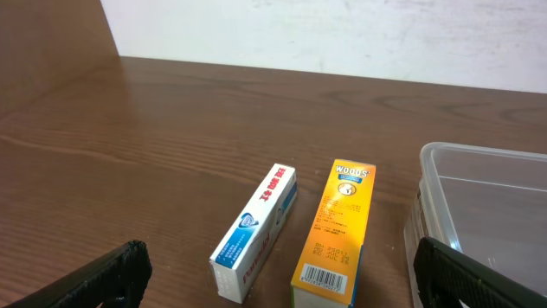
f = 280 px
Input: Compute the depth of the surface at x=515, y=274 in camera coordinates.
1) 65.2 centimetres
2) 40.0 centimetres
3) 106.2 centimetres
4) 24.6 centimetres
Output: 4)
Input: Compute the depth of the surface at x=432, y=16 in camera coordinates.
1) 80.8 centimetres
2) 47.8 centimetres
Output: 2)
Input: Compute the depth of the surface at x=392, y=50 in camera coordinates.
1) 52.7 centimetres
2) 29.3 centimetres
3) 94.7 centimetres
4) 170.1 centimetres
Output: 1)
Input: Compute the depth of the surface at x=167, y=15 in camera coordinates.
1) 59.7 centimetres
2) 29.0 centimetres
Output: 1)
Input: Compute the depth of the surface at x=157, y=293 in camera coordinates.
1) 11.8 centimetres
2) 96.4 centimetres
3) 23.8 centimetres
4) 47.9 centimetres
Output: 3)
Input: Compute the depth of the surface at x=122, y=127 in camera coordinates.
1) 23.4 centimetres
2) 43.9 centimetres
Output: 2)
